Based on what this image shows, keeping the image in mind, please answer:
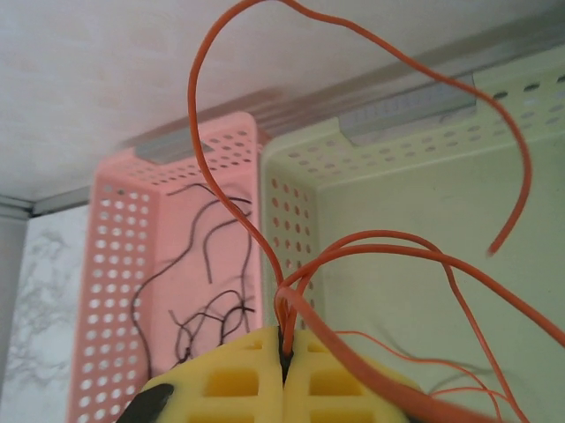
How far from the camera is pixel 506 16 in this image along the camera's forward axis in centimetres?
22.3

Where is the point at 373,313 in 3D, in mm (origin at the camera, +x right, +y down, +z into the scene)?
(71, 77, 269)

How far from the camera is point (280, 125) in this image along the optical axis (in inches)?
14.10

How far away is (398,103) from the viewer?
0.701ft

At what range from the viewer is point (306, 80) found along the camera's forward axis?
11.22 inches

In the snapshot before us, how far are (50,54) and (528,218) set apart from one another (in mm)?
345

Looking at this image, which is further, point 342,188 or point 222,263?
point 222,263

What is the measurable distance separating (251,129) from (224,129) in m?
0.03

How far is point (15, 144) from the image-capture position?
0.39m

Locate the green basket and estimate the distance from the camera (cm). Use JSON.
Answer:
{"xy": [415, 141], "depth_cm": 24.2}

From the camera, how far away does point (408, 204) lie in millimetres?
271

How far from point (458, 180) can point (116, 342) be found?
354mm

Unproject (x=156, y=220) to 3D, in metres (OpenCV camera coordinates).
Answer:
(-0.148, 0.008, 0.410)

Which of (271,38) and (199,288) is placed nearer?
(271,38)

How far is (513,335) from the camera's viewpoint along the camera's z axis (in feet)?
0.73

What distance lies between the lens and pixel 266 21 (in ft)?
0.72

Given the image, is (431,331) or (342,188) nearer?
(431,331)

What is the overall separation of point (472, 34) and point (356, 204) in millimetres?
145
